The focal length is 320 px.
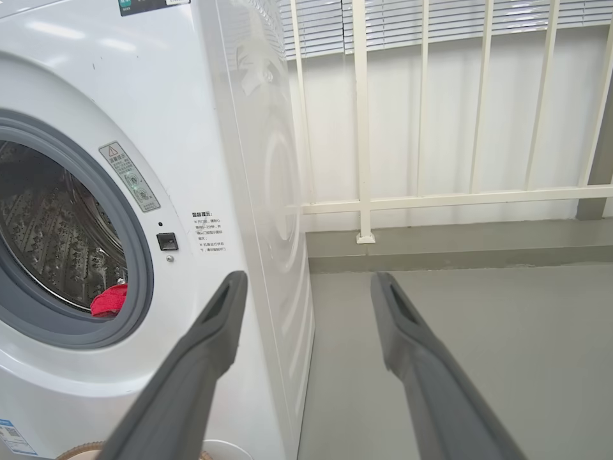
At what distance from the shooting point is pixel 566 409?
0.597 m

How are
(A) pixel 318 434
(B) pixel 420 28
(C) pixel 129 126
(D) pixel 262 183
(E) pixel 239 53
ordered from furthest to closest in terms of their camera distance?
1. (B) pixel 420 28
2. (A) pixel 318 434
3. (D) pixel 262 183
4. (E) pixel 239 53
5. (C) pixel 129 126

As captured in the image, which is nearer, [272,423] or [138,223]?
[138,223]

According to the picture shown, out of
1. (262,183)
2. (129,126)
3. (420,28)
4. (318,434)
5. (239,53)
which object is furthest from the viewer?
(420,28)

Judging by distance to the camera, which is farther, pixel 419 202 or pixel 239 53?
pixel 419 202

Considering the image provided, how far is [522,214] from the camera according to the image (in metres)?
1.336

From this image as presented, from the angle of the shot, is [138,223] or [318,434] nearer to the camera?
[138,223]

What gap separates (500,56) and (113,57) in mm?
1259

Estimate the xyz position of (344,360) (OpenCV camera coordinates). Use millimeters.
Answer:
(97, 338, 788)

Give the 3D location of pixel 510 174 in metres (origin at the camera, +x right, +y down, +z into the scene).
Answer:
(0.781, -0.214, 1.226)

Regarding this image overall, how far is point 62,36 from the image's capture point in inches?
11.32

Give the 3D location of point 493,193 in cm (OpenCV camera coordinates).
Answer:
(70.8, -13.6, 120.8)

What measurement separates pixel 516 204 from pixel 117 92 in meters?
1.471

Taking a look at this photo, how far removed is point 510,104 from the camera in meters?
1.156

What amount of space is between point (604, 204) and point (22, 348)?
188.8cm

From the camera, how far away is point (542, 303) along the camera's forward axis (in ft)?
3.044

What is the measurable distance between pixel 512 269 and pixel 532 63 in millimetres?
713

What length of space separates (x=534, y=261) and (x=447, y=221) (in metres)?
0.364

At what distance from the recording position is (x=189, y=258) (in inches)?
14.65

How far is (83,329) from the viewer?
1.516ft

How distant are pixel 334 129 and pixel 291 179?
0.717m

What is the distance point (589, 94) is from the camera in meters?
1.114

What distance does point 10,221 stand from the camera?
23.76 inches
